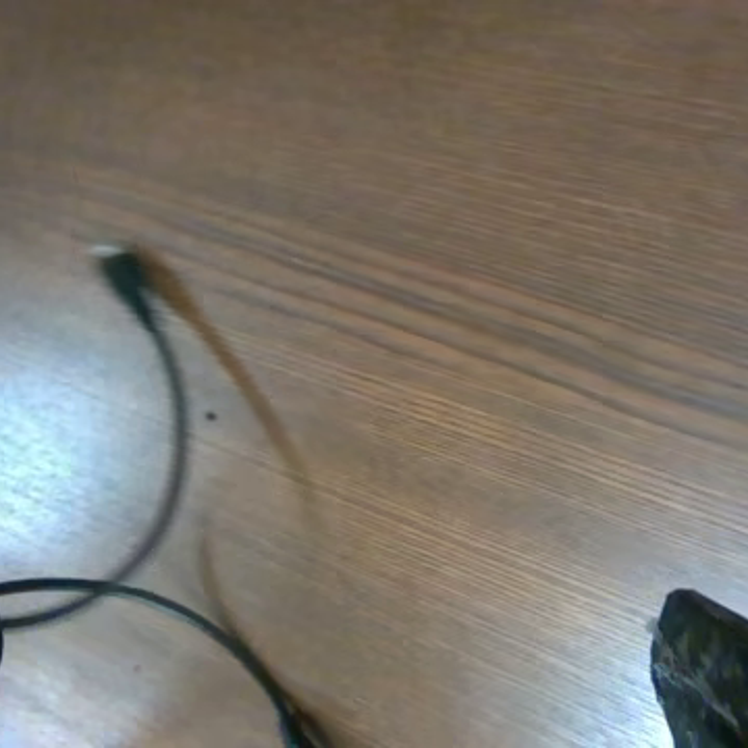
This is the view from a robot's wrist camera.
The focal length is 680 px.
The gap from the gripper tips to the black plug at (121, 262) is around 255 mm.
